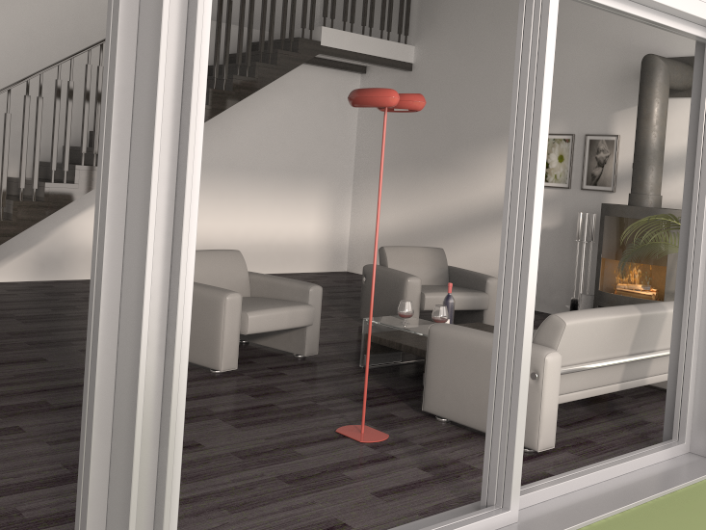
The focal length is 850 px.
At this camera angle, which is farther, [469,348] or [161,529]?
[469,348]

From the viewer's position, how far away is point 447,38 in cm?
1018

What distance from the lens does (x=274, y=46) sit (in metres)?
9.78

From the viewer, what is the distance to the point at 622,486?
3.98 m

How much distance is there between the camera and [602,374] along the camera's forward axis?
191 inches

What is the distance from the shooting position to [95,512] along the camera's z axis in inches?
92.6

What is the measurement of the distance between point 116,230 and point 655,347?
12.5 feet

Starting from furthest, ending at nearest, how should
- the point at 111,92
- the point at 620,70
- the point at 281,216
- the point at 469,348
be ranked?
the point at 281,216, the point at 620,70, the point at 469,348, the point at 111,92

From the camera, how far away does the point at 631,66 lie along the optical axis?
8323mm

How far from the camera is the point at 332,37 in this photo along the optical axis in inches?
384

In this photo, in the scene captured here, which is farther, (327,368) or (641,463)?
(327,368)

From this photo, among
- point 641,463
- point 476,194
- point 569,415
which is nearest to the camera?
point 641,463

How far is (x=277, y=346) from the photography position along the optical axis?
248 inches

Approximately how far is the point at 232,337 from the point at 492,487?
2.48 meters

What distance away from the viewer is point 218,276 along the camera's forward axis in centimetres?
622

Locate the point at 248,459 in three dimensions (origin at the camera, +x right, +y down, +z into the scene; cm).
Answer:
(-49, 90, 406)

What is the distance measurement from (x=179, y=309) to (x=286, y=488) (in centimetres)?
168

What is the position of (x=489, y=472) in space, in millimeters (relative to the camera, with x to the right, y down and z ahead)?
(554, 835, 3512)

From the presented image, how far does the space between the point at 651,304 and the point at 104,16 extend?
6.59 m

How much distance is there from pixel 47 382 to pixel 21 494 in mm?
1740

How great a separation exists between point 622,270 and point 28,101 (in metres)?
5.43

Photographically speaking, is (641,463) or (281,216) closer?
(641,463)

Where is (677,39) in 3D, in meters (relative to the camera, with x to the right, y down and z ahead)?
(3.10, -2.14, 7.94)
